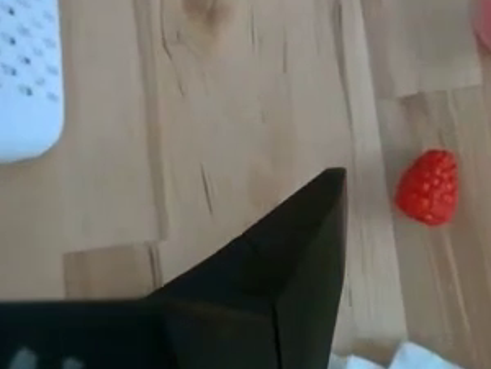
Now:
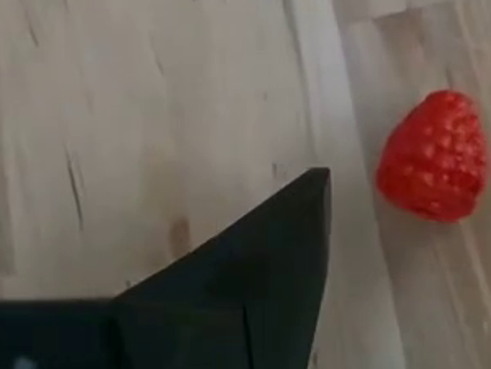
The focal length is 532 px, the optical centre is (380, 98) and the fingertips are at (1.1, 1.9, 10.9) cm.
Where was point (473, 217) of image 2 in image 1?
[449, 224]
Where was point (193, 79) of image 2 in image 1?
[283, 126]
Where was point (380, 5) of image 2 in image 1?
[401, 89]
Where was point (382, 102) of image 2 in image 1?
[399, 150]
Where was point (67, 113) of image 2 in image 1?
[203, 142]
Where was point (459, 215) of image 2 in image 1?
[441, 222]
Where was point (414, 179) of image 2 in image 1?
[417, 202]
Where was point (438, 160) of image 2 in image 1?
[431, 192]
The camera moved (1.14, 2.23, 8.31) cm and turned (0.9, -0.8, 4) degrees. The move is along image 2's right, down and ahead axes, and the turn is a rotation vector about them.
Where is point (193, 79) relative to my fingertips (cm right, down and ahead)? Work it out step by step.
In image 1: (283, 126)
Lens distortion: small
With the camera's turn undone = (283, 126) rotated by (-0.9, 0.8, -4) degrees = (293, 141)
Shift in x = 293 - 193 = 100 px
Pixels from centre = 293 - 380 = -87 px
Depth = (focal length · move right - pixels from centre · move ahead) / shift = (532 · 1.14 - (-87) · 8.31) / 100 = (606.48 - (-722.97)) / 100 = 1329.45 / 100 = 13.3 cm
Right of the camera = (x - centre x) · depth / focal length = (193 - 380) · 13.3 / 532 = -4.7 cm
Down from the camera = (y - centre y) · depth / focal length = (79 - 98) · 13.3 / 532 = -0.5 cm
From the fingertips = (right, down, depth) - fingertips = (-4.7, -0.5, 13.3) - (1.1, 1.9, 10.9) = (-5.8, -2.4, 2.4) cm
Would the fingertips close on that exact spot? no
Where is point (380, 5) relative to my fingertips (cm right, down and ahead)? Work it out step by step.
In image 1: (401, 89)
Lens distortion: small
With the camera's turn undone = (401, 89) rotated by (-0.9, 0.8, -4) degrees = (408, 96)
Shift in y = 96 - 5 = 91 px
Pixels from centre = 96 - 98 = -2 px
Depth = (focal length · move down - pixels from centre · move ahead) / shift = (532 · 2.23 - (-2) · 8.31) / 91 = (1186.36 - (-16.62)) / 91 = 1202.98 / 91 = 13.2 cm
Right of the camera = (x - centre x) · depth / focal length = (380 - 380) · 13.2 / 532 = 0.0 cm
Down from the camera = (y - centre y) · depth / focal length = (5 - 98) · 13.2 / 532 = -2.3 cm
From the fingertips = (right, down, depth) - fingertips = (0.0, -2.3, 13.2) - (1.1, 1.9, 10.9) = (-1.1, -4.2, 2.3) cm
Would the fingertips close on that exact spot? no
